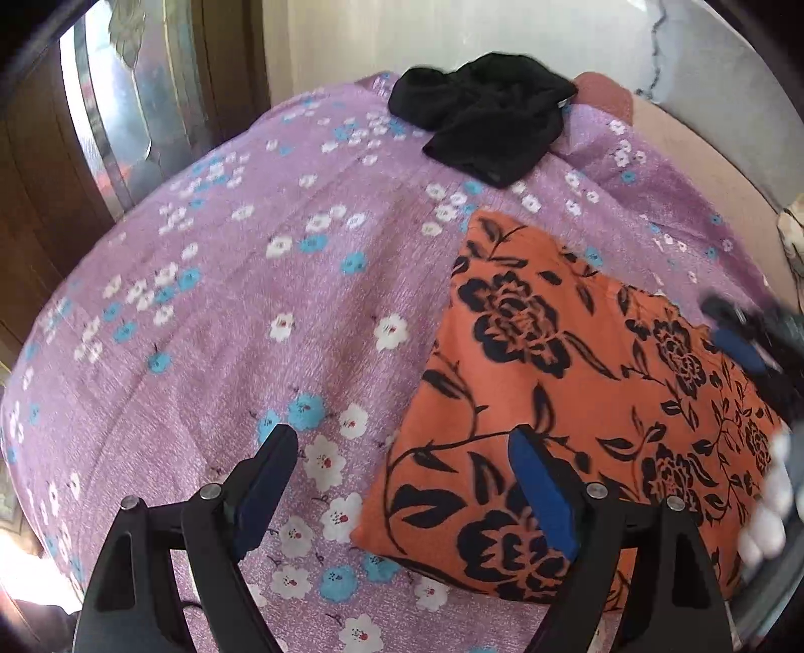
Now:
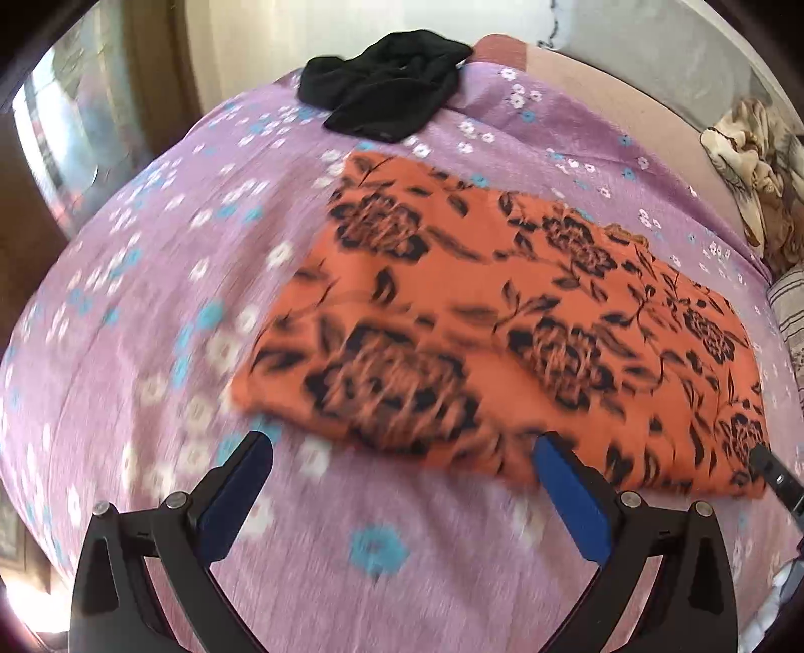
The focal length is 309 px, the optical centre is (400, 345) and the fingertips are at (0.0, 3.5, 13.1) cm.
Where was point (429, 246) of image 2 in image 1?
[570, 358]
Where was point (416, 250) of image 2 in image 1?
[560, 362]
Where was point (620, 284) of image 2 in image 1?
[707, 402]
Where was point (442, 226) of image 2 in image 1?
[576, 330]
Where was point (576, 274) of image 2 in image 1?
[678, 393]
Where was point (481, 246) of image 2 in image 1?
[608, 356]
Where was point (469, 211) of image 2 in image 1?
[595, 307]
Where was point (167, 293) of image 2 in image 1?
[239, 349]
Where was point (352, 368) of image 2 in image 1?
[517, 525]
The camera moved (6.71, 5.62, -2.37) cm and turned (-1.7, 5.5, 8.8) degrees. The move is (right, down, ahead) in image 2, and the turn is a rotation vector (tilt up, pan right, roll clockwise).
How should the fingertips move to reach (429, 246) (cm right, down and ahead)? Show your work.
Same point in image 1: (570, 358)
Lens distortion: too large to triangulate
Estimated depth: about 19.9 cm
Right of the camera: about 1.9 cm
Down from the camera: about -6.6 cm
From the fingertips = (right, down, depth) - fingertips = (1.9, -6.6, 19.9) - (0.0, 3.5, 13.1) = (1.9, -10.1, 6.8) cm
Between the fingers? no
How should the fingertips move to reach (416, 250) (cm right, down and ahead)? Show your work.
Same point in image 1: (560, 362)
Lens distortion: too large to triangulate
Estimated depth: about 19.5 cm
Right of the camera: about 1.1 cm
Down from the camera: about -6.2 cm
From the fingertips = (right, down, depth) - fingertips = (1.1, -6.2, 19.5) - (0.0, 3.5, 13.1) = (1.1, -9.7, 6.4) cm
Between the fingers? no
